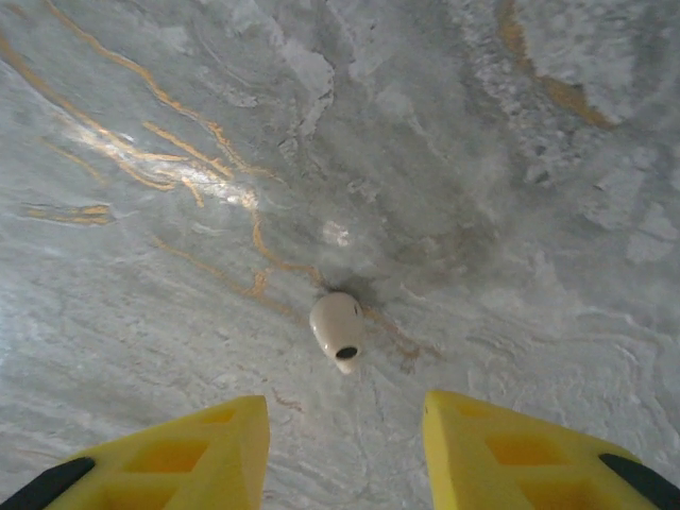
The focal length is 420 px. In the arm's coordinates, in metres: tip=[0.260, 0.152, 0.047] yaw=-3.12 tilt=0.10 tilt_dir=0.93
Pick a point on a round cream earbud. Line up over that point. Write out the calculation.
Round cream earbud: pixel (336, 318)
Where the gripper would land: (350, 352)
Offset right in the picture ≈ -0.004 m
Offset up in the picture ≈ 0.007 m
Picture right, in the arm's axes = (cos(yaw), sin(yaw)) = (cos(-3.12), sin(-3.12)) = (-1.000, -0.022)
Picture up, in the arm's axes = (-sin(yaw), cos(yaw)) = (0.022, -1.000)
Move = offset right × picture right + offset up × picture up = -0.004 × (-1.000, -0.022) + 0.007 × (0.022, -1.000) = (0.004, -0.007) m
Target = tip + move = (0.260, 0.152) + (0.004, -0.007) = (0.264, 0.145) m
Distance to move = √(0.004² + (-0.007)²) = 0.008 m
Lined up before moving (within 0.02 m)? 0.008 < 0.02, so yes
